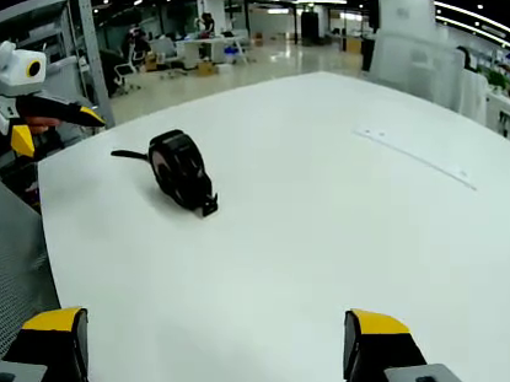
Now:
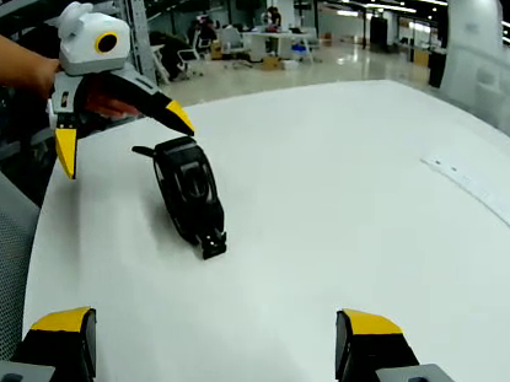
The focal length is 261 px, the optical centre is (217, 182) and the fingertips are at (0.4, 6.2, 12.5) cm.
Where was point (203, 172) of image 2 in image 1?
[195, 152]
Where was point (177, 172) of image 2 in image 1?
[176, 154]
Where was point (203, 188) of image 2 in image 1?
[197, 163]
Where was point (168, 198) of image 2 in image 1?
[168, 178]
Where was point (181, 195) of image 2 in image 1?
[181, 172]
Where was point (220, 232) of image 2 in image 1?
[211, 195]
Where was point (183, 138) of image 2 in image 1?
[171, 131]
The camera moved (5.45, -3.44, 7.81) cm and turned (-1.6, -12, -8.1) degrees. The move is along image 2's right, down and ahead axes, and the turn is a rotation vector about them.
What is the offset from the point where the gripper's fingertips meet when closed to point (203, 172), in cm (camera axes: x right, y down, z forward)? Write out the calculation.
Same point in image 1: (195, 152)
Lens distortion: small
Without the rotation = (195, 152) rotated by (1.6, 12, 8.1) degrees = (255, 145)
Parallax in x = 255 − 203 = 52 px
Pixels from centre = 255 − 217 = 38 px
Depth = (focal length × move right − pixels from centre × move ahead) / parallax = (261 × 5.45 − 38 × 7.81) / 52 = (1422.45 − 296.78) / 52 = 1125.67 / 52 = 21.6 cm
Right of the camera = (x − centre x) × depth / focal length = (203 − 217) × 21.6 / 261 = -1.2 cm
Down from the camera = (y − centre y) × depth / focal length = (172 − 182) × 21.6 / 261 = -0.8 cm
From the fingertips = (right, down, depth) − fingertips = (-1.2, -0.8, 21.6) − (0.4, 6.2, 12.5) = (-1.6, -7.0, 9.1) cm
Would the fingertips close on that exact spot? no
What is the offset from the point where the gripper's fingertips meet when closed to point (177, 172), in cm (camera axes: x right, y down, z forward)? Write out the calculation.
Same point in image 1: (176, 154)
Lens distortion: small
Without the rotation = (176, 154) rotated by (1.6, 12, 8.1) degrees = (236, 145)
Parallax in x = 236 − 177 = 59 px
Pixels from centre = 236 − 217 = 19 px
Depth = (focal length × move right − pixels from centre × move ahead) / parallax = (261 × 5.45 − 19 × 7.81) / 59 = (1422.45 − 148.39) / 59 = 1274.06 / 59 = 21.6 cm
Right of the camera = (x − centre x) × depth / focal length = (177 − 217) × 21.6 / 261 = -3.3 cm
Down from the camera = (y − centre y) × depth / focal length = (172 − 182) × 21.6 / 261 = -0.8 cm
From the fingertips = (right, down, depth) − fingertips = (-3.3, -0.8, 21.6) − (0.4, 6.2, 12.5) = (-3.7, -7.0, 9.1) cm
Would the fingertips close on that exact spot? no
